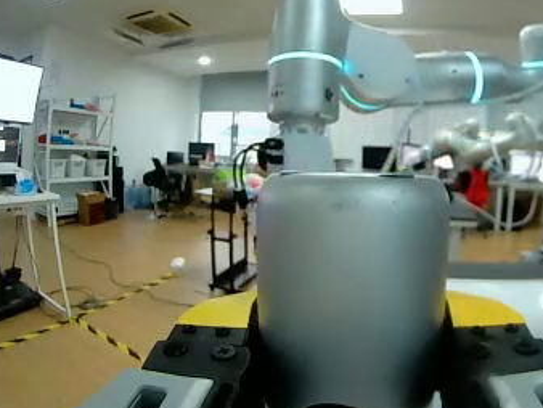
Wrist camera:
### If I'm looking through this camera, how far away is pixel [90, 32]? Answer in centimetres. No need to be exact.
395 centimetres

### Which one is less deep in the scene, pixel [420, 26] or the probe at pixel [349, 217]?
the probe at pixel [349, 217]

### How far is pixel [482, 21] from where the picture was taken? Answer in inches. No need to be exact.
110 inches

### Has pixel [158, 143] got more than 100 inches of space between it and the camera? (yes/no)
yes

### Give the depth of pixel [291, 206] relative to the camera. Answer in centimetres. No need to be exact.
8 centimetres

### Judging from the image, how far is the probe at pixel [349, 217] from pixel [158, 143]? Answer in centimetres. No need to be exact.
588 centimetres

